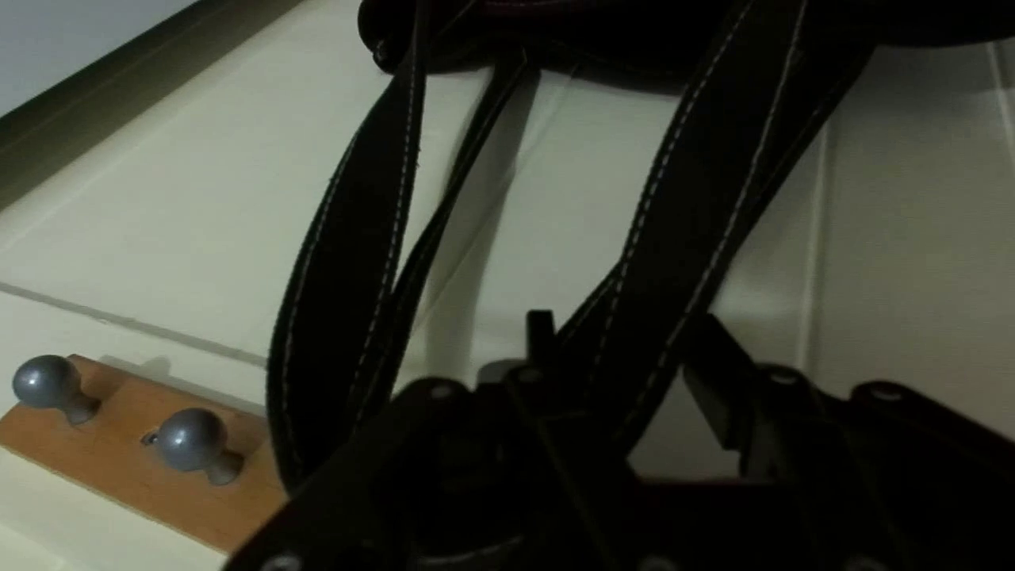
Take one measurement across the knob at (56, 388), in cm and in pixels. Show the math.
Actual size ≈ 1.7 cm
Edge pixels: (49, 407), (69, 361)
Apparent size = sqrt((69 - 49)^2 + (407 - 361)^2) = 50 px
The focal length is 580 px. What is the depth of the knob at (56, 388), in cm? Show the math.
Depth = focal length * actual size / apparent size = 580 * 1.7 / 50 = 19.7 cm
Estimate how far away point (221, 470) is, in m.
0.189
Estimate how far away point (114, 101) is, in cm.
53.6
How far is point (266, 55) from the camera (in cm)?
53.3
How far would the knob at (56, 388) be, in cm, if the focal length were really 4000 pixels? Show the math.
Depth = focal length * actual size / apparent size = 4000 * 1.7 / 50 = 136.0 cm
